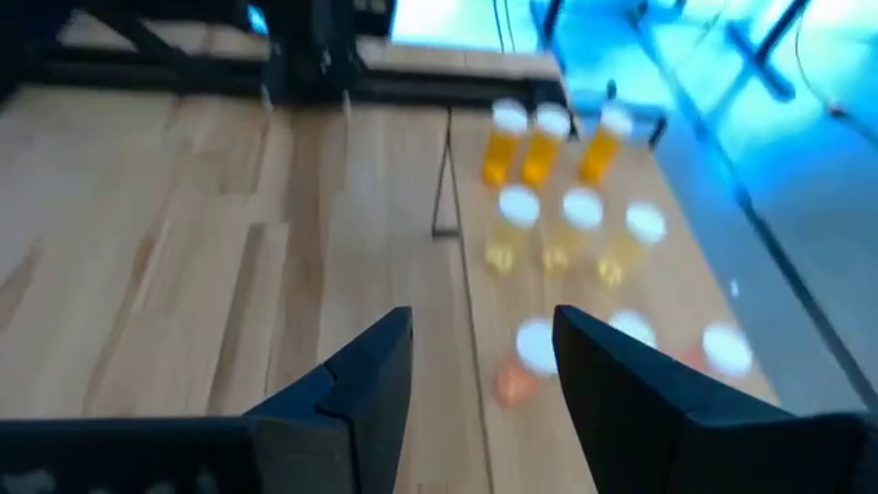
Expressed in the hand's own frame, the displacement to the white cap @ (x=535, y=349) is 1.3 inches to the right, 2.7 inches down and 3.7 inches forward.
The yellow bottle @ (x=511, y=117) sits 13.0 inches from the camera.
To aim the arm at the yellow bottle @ (x=511, y=117), jog it 1.4 inches to the right and 1.2 inches up.
